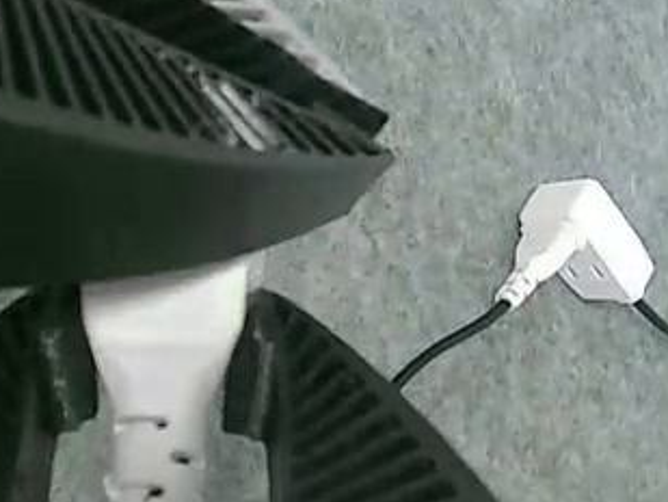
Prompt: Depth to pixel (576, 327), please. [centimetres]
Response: 40.5 cm.

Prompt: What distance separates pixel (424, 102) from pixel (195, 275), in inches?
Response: 10.4 in.

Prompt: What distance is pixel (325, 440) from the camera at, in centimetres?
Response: 10.4 cm.

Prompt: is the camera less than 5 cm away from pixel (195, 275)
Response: No.

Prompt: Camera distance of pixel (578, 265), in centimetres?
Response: 38.5 cm.

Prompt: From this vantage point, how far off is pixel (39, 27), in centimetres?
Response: 9.0 cm.

